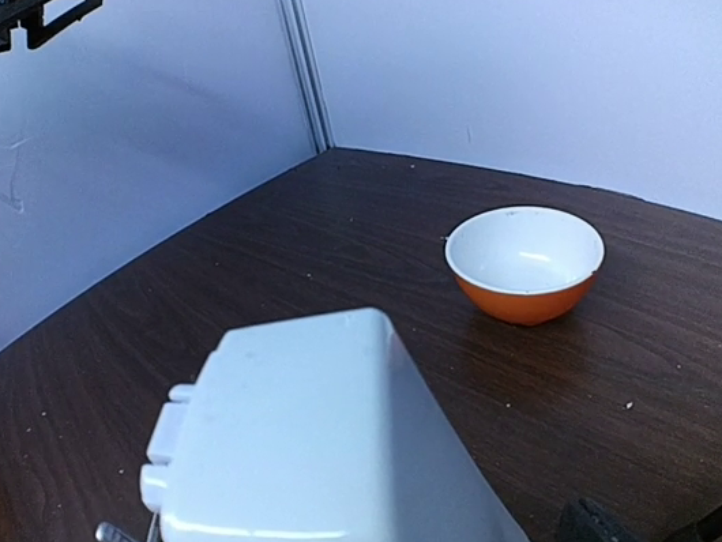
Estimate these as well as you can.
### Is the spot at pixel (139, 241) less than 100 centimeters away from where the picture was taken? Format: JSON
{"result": true}

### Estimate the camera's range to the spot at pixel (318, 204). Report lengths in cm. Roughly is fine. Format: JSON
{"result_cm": 59}

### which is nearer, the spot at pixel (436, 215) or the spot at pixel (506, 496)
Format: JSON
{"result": "spot at pixel (506, 496)"}

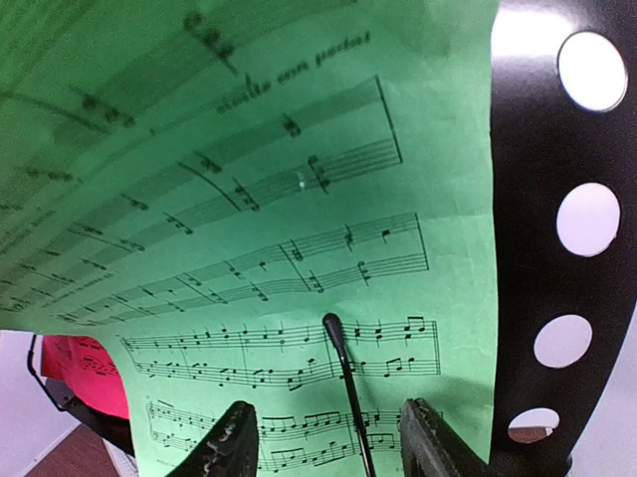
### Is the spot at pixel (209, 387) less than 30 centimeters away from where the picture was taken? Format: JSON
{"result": true}

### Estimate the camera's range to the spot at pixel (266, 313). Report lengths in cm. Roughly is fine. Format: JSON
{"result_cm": 13}

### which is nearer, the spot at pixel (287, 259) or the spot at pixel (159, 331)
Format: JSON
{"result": "spot at pixel (287, 259)"}

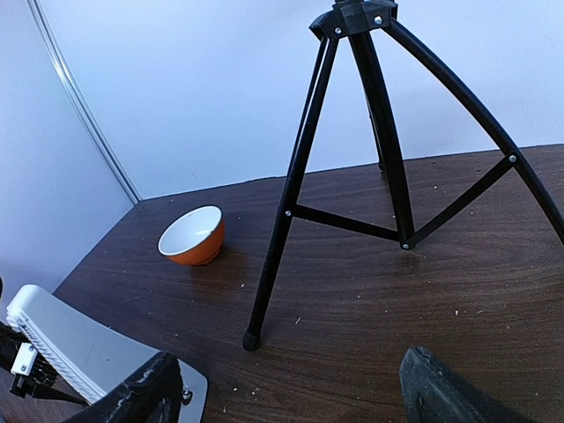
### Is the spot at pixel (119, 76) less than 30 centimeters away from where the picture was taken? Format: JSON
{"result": false}

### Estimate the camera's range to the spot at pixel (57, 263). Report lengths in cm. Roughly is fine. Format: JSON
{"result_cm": 66}

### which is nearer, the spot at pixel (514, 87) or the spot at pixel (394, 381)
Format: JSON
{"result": "spot at pixel (394, 381)"}

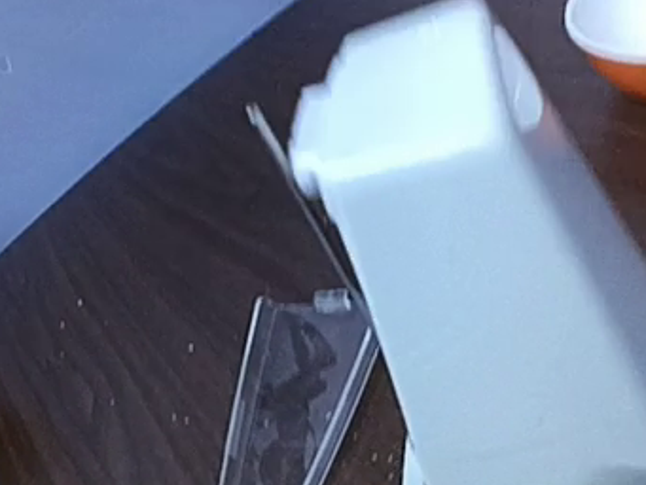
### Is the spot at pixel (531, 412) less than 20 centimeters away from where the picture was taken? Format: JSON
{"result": true}

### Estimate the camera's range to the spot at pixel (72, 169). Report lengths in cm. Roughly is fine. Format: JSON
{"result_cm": 69}

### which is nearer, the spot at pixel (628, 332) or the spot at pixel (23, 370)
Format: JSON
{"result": "spot at pixel (628, 332)"}

